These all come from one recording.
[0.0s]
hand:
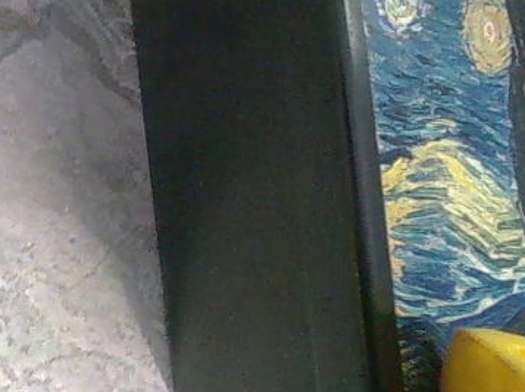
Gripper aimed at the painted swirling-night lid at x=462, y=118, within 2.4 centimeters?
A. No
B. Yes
A
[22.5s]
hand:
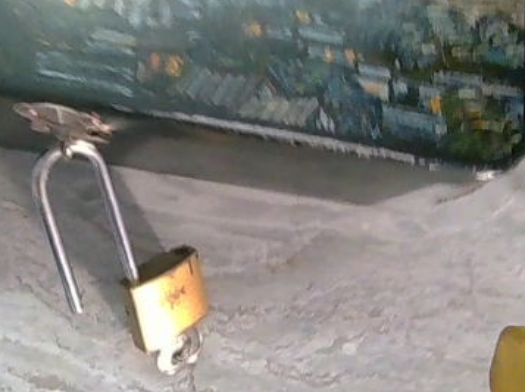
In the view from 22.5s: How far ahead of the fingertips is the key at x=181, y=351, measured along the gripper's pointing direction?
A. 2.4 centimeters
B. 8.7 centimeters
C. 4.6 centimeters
B
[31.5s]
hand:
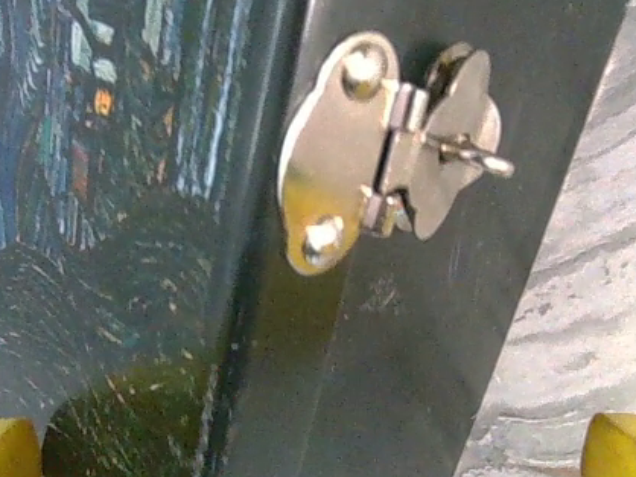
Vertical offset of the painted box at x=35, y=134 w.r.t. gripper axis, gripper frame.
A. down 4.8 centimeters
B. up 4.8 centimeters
B
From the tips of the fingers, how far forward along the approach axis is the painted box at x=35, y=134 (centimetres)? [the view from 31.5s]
1.0 centimeters
